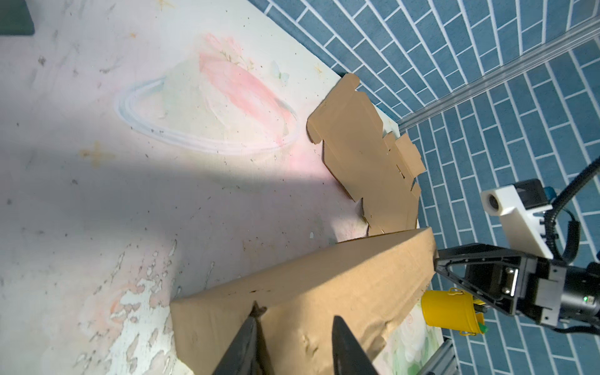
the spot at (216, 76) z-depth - 0.31 m
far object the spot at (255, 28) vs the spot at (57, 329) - The spot at (255, 28)
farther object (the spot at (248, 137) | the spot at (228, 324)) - The spot at (248, 137)
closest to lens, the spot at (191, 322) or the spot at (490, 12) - The spot at (191, 322)
